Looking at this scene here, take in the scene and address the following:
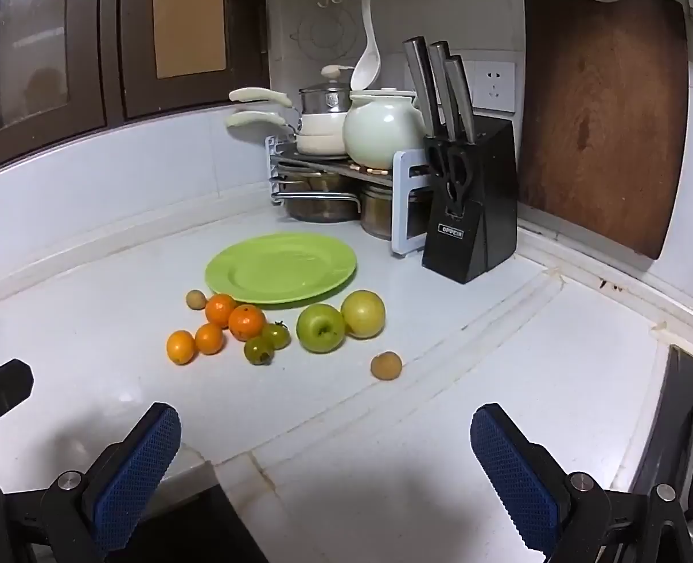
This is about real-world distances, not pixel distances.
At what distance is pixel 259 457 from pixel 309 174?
52.5 cm

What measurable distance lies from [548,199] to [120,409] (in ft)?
2.09

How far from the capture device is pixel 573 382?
309mm

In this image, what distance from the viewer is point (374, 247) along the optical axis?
60.2cm

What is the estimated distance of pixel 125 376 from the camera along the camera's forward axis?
321 mm

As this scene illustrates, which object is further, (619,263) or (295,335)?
(619,263)

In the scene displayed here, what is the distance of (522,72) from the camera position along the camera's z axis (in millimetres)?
454

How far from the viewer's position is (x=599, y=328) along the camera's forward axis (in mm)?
387

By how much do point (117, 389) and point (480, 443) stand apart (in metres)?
0.35

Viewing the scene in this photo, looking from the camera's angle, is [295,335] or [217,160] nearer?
[295,335]

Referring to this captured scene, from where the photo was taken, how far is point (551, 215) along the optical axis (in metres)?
0.52

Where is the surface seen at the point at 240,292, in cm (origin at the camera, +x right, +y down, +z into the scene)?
(-13.8, 1.4, 44.5)

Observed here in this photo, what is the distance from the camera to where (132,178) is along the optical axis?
0.61 meters

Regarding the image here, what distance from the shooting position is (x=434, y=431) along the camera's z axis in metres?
0.27

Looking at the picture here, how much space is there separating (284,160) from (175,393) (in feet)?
1.75

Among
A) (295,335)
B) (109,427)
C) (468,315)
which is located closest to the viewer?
(109,427)

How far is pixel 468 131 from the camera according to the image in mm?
377

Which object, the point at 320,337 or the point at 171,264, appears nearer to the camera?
the point at 320,337

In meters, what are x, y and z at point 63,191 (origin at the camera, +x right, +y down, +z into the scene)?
(-0.552, -0.189, 0.516)

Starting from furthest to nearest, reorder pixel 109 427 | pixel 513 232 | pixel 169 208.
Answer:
pixel 169 208 > pixel 513 232 > pixel 109 427

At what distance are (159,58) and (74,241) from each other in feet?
1.44

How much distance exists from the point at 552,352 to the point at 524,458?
34.0 centimetres

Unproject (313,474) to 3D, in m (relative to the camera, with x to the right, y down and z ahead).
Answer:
(-0.024, 0.146, 0.238)
